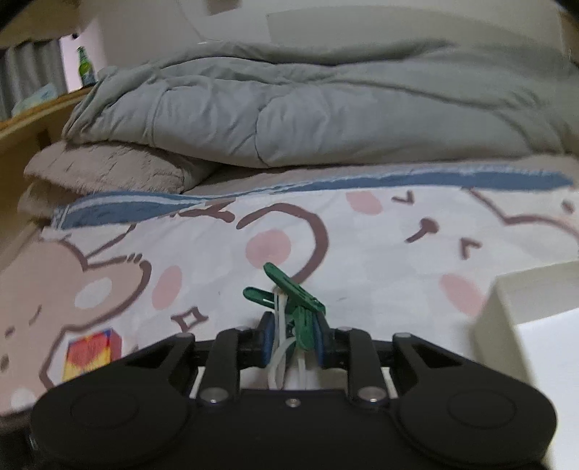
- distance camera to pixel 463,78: 386 mm
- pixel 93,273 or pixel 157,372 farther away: pixel 93,273
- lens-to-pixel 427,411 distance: 46 mm
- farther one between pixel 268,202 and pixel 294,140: pixel 294,140
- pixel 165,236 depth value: 287 mm
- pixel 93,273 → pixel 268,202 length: 240 mm
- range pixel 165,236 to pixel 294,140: 257 mm
